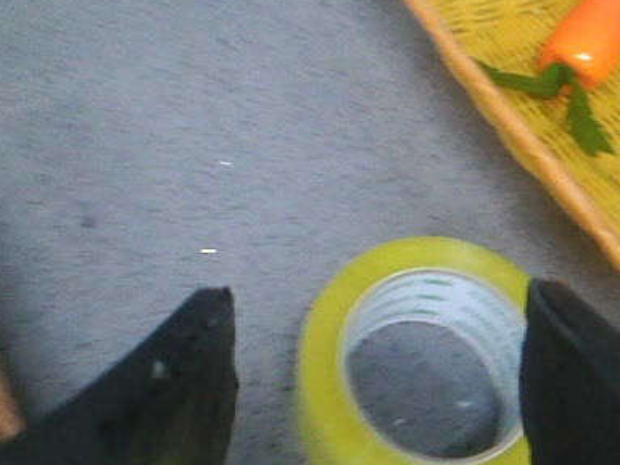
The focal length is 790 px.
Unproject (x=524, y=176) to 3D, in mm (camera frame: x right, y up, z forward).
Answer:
(114, 30, 416)

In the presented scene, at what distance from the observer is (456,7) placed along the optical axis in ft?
1.45

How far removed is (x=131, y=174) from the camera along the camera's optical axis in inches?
15.81

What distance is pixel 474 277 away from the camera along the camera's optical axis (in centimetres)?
33.9

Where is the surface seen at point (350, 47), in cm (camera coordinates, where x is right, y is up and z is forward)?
(2.3, 10.8, 45.5)

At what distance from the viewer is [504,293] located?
1.104 feet

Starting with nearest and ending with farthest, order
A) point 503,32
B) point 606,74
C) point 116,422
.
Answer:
point 116,422
point 606,74
point 503,32

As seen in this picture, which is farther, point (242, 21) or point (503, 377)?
point (242, 21)

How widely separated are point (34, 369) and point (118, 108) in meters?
0.14

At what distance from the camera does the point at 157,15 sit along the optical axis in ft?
1.50

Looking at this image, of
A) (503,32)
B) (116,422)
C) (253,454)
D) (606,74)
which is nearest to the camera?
(116,422)

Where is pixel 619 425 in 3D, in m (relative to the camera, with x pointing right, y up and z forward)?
(0.031, -0.019, 0.080)

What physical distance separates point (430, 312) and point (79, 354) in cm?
15.3

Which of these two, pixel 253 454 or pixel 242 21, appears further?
pixel 242 21

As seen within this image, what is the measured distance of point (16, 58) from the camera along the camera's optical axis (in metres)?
0.43

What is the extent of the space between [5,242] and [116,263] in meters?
0.05

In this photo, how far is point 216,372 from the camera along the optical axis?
0.343ft

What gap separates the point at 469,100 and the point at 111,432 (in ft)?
1.27

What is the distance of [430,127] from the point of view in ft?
1.41

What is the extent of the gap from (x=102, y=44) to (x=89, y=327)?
16.7 centimetres

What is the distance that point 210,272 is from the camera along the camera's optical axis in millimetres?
379

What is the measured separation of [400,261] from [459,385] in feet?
0.22

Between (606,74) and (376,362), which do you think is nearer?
(376,362)
